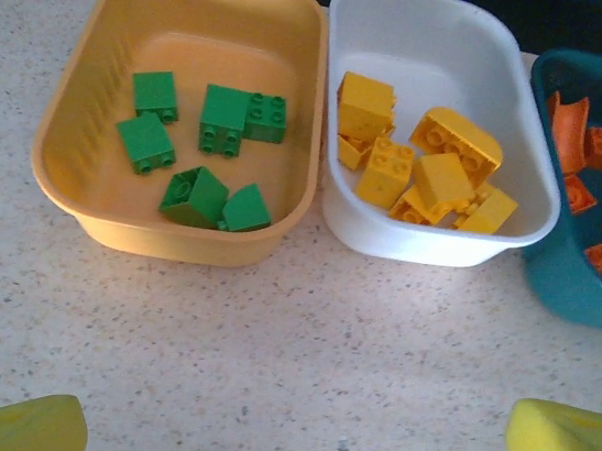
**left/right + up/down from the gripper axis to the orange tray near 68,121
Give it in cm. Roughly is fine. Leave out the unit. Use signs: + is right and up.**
(-14, 3)

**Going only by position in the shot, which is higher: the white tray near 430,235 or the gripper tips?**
the white tray near 430,235

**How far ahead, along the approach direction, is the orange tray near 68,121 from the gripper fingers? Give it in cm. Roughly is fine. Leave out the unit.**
21

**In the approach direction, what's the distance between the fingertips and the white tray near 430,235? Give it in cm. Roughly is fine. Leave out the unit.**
18

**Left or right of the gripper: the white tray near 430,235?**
right

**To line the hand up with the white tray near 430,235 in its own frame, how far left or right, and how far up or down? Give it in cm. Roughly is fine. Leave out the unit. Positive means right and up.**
(8, -3)

